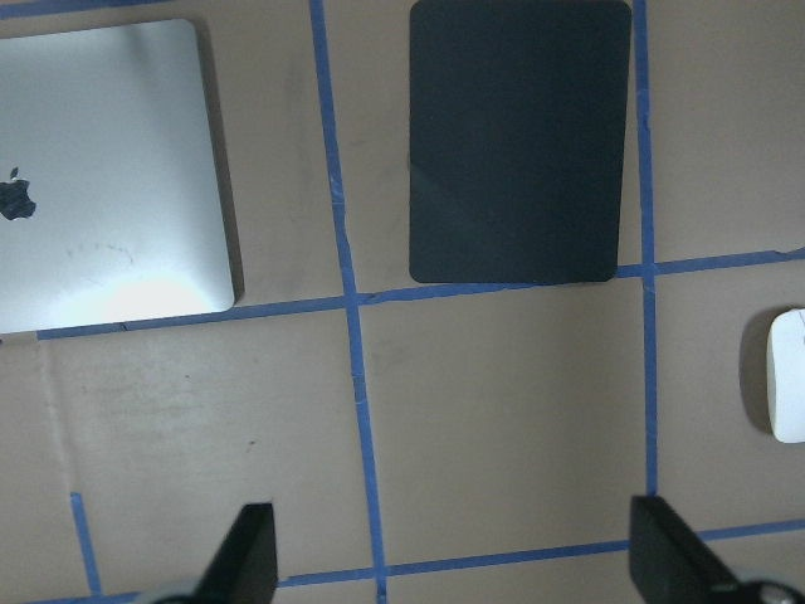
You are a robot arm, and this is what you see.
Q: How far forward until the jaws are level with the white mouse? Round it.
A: 0.31 metres
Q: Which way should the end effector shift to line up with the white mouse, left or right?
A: right
